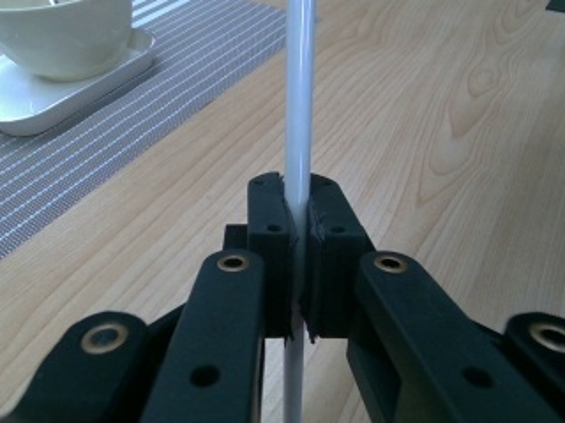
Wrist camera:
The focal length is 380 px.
Input: Roughly how far is the surface at (182, 37) from the surface at (309, 245) in the actual scene?
Output: Around 0.339 m
Input: I'd like to know the distance between the surface at (525, 231) and the surface at (440, 219).
Output: Around 0.043 m
Input: How far does the camera sit from the surface at (546, 46)?
Output: Around 0.347 m
Input: Estimate how far from the lens the surface at (525, 231) is.
Output: Around 0.210 m
Input: What's the distance from my viewpoint to the surface at (440, 219)?
Output: Around 0.216 m
Input: Which has the lower depth value, the surface at (182, 37) or the surface at (101, 240)?
Output: The surface at (101, 240)
Input: What's the depth to the surface at (338, 44)?
Output: Around 0.350 m
Input: How far off is the surface at (309, 245) from whoever took this picture?
Output: Around 0.089 m
